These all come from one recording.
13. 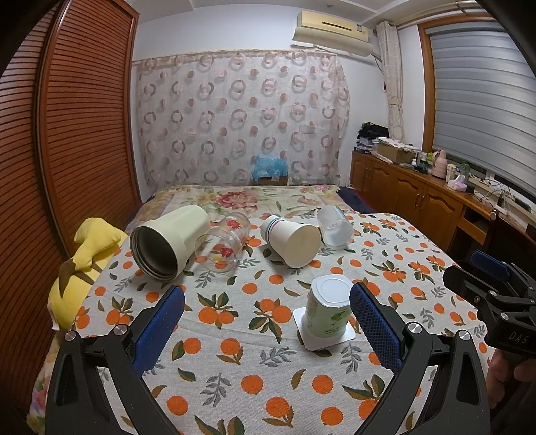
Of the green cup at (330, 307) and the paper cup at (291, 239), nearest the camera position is the green cup.
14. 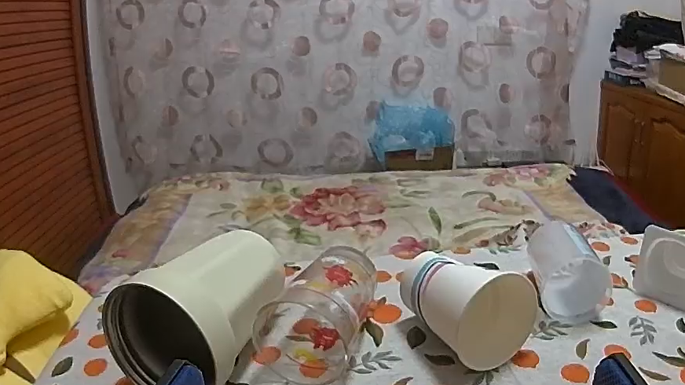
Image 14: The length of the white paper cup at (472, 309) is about 3.9 inches.
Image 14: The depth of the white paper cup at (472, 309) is 11.7 inches.
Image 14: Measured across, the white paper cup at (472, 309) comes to 2.5 inches.
